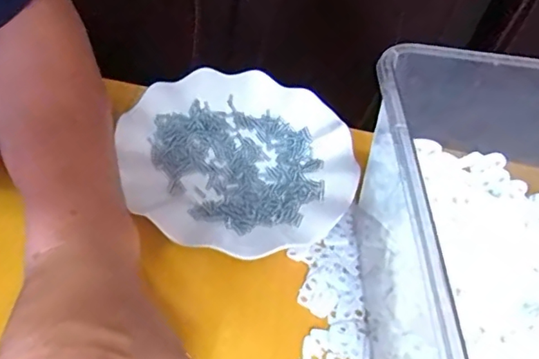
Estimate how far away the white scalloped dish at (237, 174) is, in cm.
40.8
